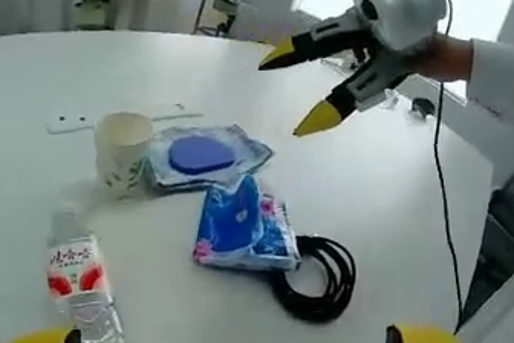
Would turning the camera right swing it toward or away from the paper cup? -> away from
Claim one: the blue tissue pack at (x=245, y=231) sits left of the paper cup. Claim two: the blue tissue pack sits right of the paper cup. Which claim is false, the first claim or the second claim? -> the first claim
